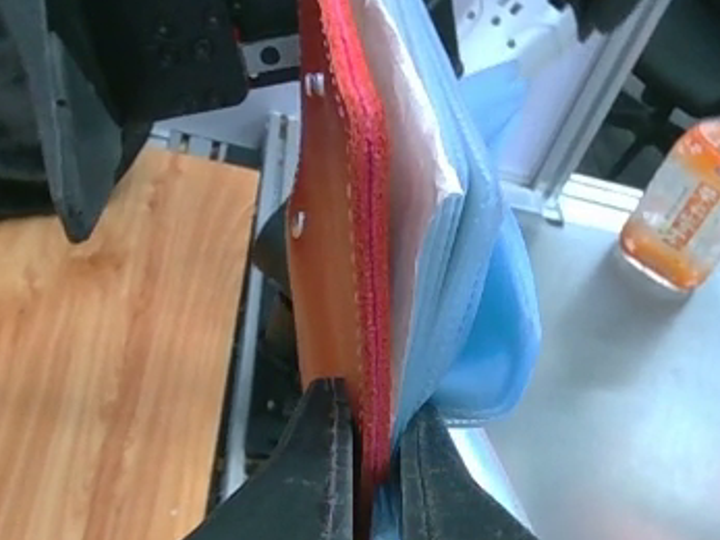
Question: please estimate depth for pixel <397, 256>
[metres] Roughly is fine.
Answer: 0.11 m

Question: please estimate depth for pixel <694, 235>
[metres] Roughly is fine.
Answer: 0.84 m

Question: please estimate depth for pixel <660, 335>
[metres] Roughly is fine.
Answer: 0.84 m

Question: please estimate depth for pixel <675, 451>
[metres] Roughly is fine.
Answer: 0.73 m

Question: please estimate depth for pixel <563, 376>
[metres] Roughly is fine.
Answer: 0.76 m

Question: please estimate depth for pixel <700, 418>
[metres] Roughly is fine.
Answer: 0.77 m

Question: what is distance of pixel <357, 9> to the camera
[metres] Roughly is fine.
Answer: 0.12 m

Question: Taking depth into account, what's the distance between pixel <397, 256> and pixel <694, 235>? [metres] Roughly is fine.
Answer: 0.80 m

